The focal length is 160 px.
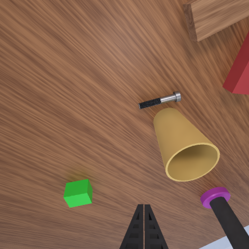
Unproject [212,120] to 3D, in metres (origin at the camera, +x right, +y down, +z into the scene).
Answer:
(0.184, -0.008, 0.326)

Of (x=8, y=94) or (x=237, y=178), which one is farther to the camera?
(x=237, y=178)

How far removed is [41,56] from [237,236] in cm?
56.5

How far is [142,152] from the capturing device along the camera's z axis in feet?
1.168

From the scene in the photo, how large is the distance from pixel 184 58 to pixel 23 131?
29.4 centimetres

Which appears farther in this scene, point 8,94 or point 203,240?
point 203,240

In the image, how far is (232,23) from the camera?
0.203m

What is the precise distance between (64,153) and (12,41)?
0.203 m

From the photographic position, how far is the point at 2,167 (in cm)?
33.4

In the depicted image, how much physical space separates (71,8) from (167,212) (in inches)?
23.04

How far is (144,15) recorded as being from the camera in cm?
21.1

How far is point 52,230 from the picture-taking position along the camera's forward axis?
501 millimetres

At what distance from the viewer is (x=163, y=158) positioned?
0.229 meters

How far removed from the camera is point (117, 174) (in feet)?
1.270

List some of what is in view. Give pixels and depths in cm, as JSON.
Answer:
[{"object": "bolt", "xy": [161, 100], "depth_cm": 26.9}, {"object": "cup", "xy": [179, 139], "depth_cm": 21.5}, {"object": "block", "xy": [213, 16], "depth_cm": 19.7}]

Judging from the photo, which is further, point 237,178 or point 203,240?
point 203,240

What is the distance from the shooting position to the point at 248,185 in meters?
0.497

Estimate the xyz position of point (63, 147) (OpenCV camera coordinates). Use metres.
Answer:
(-0.116, 0.044, 0.322)
